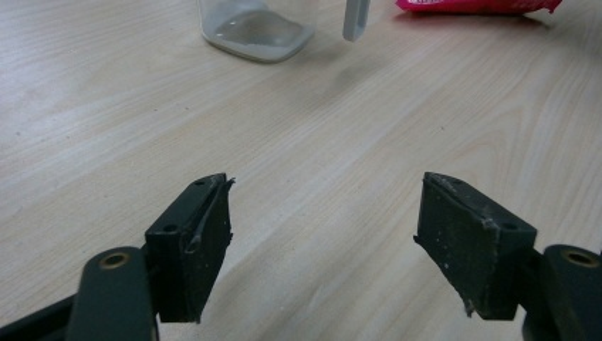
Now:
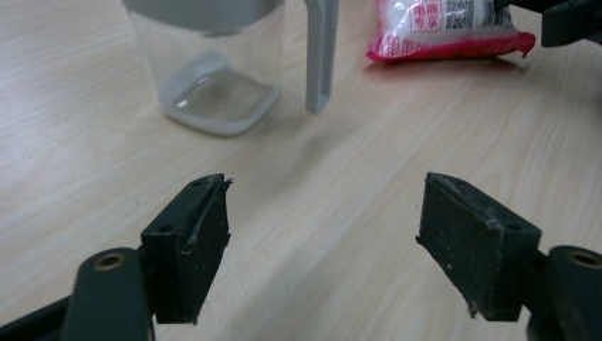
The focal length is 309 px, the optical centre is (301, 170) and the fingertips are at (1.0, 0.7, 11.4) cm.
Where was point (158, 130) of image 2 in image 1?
[202, 53]
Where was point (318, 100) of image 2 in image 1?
[355, 29]
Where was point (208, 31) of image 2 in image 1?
out of view
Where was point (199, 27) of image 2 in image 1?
out of view
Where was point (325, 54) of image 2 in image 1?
out of view
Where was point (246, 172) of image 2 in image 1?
[284, 92]
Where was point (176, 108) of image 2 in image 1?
[218, 36]
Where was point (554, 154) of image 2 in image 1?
[575, 97]
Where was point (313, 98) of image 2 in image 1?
[350, 26]
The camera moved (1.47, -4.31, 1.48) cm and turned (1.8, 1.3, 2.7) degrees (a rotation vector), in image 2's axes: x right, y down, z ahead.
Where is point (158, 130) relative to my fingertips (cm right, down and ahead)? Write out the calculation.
Same point in image 1: (202, 53)
Lens distortion: small
Corrected for the turn = (202, 53) rotated by (-1.8, -1.3, -2.7) degrees = (190, 68)
Parallax in y = 68 − 130 = -62 px
Pixels from centre = 68 − 170 = -102 px
Depth = (focal length × move down − pixels from centre × move ahead) ÷ parallax = (309 × (-4.31) − (-102) × 1.48) ÷ (-62) = (-1331.79 − (-150.96)) ÷ (-62) = -1180.83 ÷ (-62) = 19.0 cm
Right of the camera = (x − centre x) × depth ÷ focal length = (158 − 301) × 19.0 ÷ 309 = -8.8 cm
Down from the camera = (y − centre y) × depth ÷ focal length = (130 − 170) × 19.0 ÷ 309 = -2.5 cm
Offset = (right, down, depth) − fingertips = (-8.8, -2.5, 19.0) − (1.0, 0.7, 11.4) = (-9.8, -3.2, 7.6) cm
If I closed now, would that point be between the fingertips? no
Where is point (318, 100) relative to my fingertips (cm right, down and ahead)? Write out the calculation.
Same point in image 1: (355, 29)
Lens distortion: small
Corrected for the turn = (355, 29) rotated by (-1.8, -1.3, -2.7) degrees = (341, 39)
Parallax in y = 39 − 100 = -61 px
Pixels from centre = 39 − 170 = -131 px
Depth = (focal length × move down − pixels from centre × move ahead) ÷ parallax = (309 × (-4.31) − (-131) × 1.48) ÷ (-61) = (-1331.79 − (-193.88)) ÷ (-61) = -1137.91 ÷ (-61) = 18.7 cm
Right of the camera = (x − centre x) × depth ÷ focal length = (318 − 301) × 18.7 ÷ 309 = 1.0 cm
Down from the camera = (y − centre y) × depth ÷ focal length = (100 − 170) × 18.7 ÷ 309 = -4.2 cm
Offset = (right, down, depth) − fingertips = (1.0, -4.2, 18.7) − (1.0, 0.7, 11.4) = (0.0, -4.9, 7.3) cm
If I closed now, would that point be between the fingertips? no
